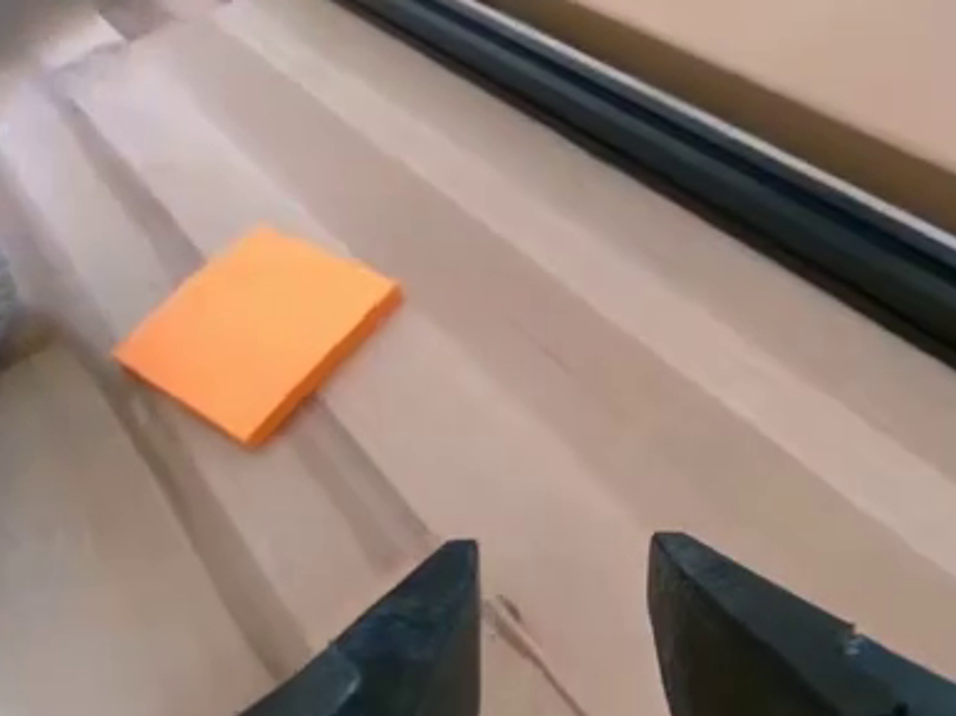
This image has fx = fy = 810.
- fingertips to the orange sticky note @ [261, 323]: 202 millimetres
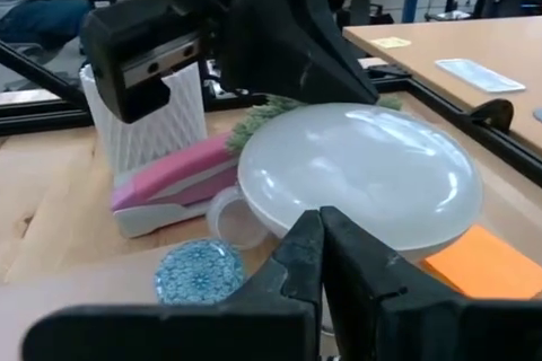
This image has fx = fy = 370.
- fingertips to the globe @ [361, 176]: 36 millimetres
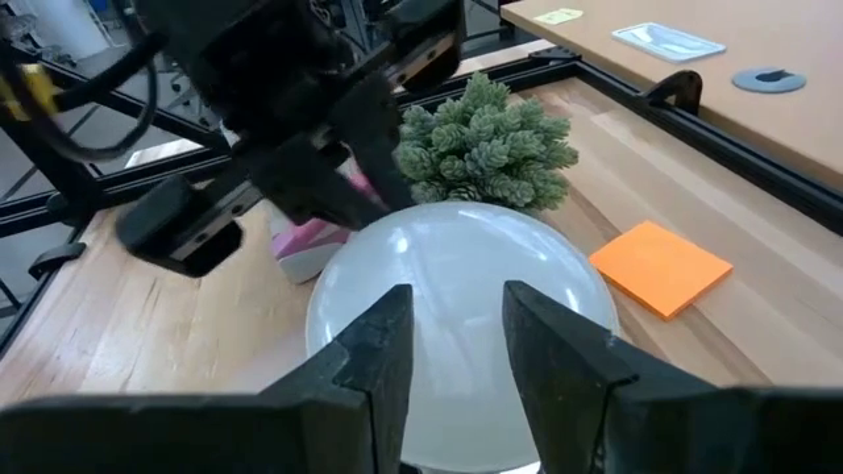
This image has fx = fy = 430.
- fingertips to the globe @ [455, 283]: 32 millimetres
